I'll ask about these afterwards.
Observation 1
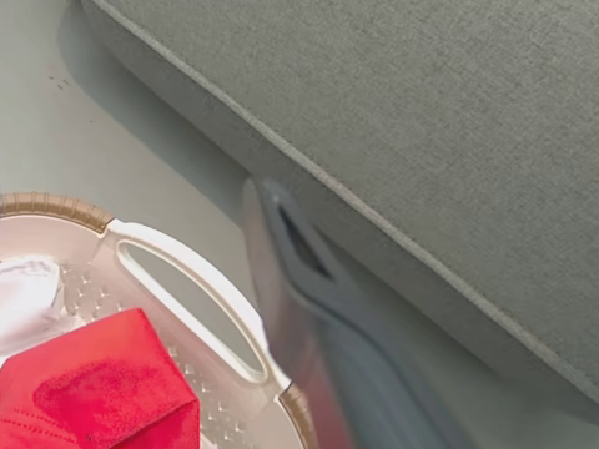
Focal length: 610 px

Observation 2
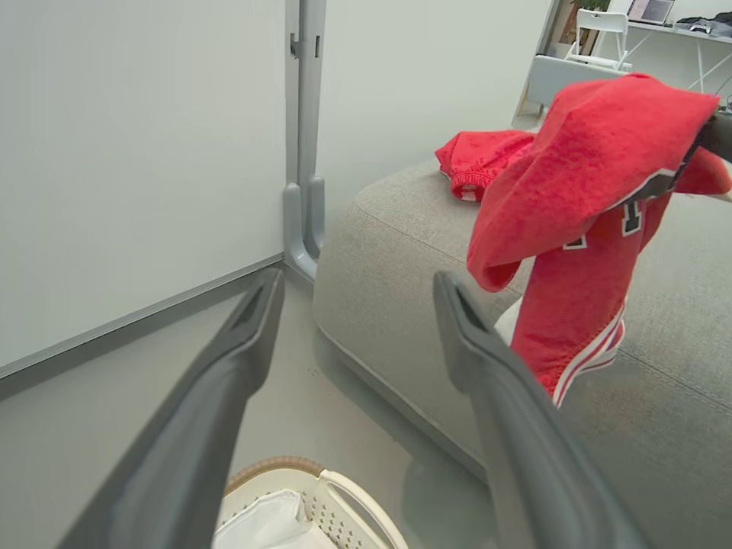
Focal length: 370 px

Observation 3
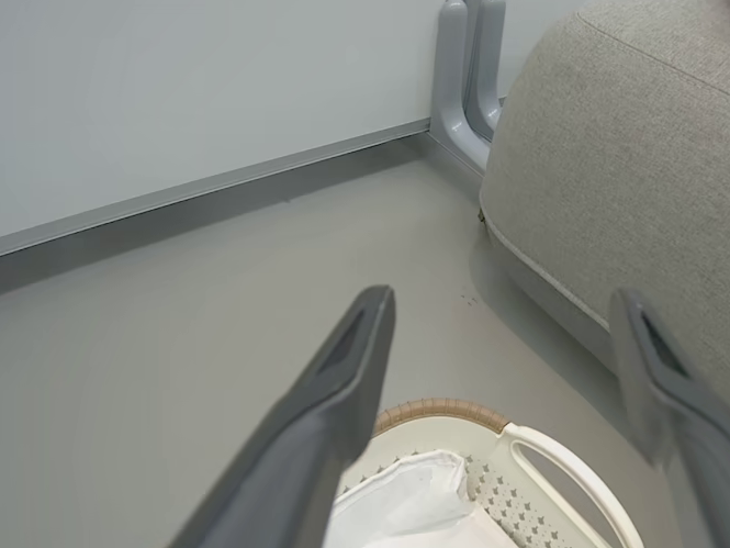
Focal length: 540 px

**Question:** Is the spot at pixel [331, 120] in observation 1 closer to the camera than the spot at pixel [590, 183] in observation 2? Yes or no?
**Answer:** No.

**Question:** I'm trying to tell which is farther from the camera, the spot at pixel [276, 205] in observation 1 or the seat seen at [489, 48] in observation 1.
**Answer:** seat seen at [489, 48] in observation 1

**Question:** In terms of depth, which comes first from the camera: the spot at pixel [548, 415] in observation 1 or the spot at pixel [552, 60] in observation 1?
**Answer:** spot at pixel [552, 60] in observation 1

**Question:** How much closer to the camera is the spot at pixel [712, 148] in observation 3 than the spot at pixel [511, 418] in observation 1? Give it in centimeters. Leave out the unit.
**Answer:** 21.0

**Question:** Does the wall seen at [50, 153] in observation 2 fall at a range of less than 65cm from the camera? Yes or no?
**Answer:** Yes.

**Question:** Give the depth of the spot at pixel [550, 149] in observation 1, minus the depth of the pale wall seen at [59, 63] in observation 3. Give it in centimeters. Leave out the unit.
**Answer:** -15.5

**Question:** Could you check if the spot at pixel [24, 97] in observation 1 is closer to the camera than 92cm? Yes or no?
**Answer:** Yes.

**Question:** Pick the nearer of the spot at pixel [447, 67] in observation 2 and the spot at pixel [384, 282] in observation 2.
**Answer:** spot at pixel [384, 282] in observation 2

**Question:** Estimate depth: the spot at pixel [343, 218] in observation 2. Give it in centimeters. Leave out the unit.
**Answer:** 52.7

